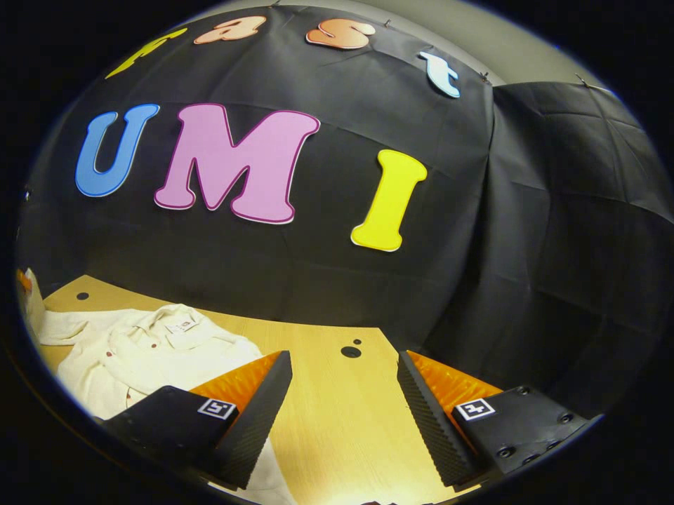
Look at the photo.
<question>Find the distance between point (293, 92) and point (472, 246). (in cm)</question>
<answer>Around 79.0 cm, point to point.</answer>
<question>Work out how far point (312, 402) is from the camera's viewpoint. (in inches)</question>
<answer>Somewhere near 12.9 in.</answer>
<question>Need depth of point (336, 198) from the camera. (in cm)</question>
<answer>About 53.5 cm from the camera.</answer>
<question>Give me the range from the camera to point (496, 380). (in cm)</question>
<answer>Roughly 50.2 cm from the viewpoint.</answer>
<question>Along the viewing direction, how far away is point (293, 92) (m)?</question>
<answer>Roughly 0.411 m.</answer>
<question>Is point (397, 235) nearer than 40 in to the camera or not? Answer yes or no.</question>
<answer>Yes</answer>
